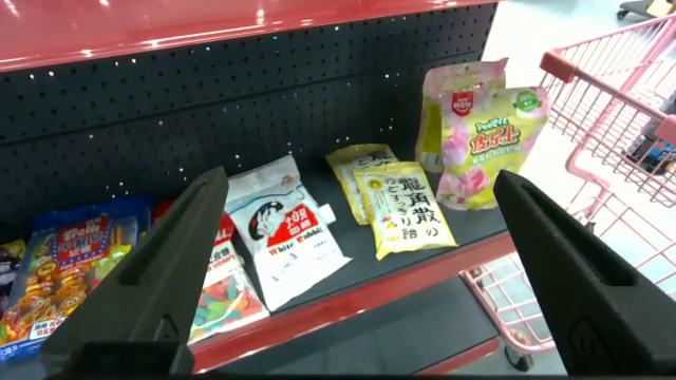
Tell me the width of the white candy bag seen at (270, 206) in the real world. [inches]
4.8
How far is the white candy bag seen at (270, 206) located from the red shelf lip seen at (55, 32)? [inches]
15.1
What depth would a depth sensor at the camera report for the white candy bag seen at (270, 206)? [inches]
21.3
what is distance of the red shelf lip seen at (55, 32) to the camera
[inches]
6.8
